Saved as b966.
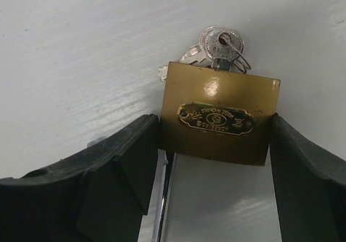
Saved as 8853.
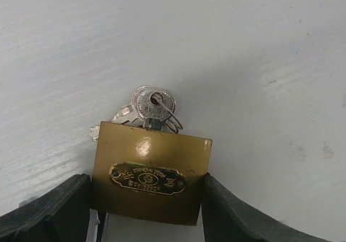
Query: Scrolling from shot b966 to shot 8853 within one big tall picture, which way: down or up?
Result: up
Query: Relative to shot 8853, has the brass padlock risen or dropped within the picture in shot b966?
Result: risen
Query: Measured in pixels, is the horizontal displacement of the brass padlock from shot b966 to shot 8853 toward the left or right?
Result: left
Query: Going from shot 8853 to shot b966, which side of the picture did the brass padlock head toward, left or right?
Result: right
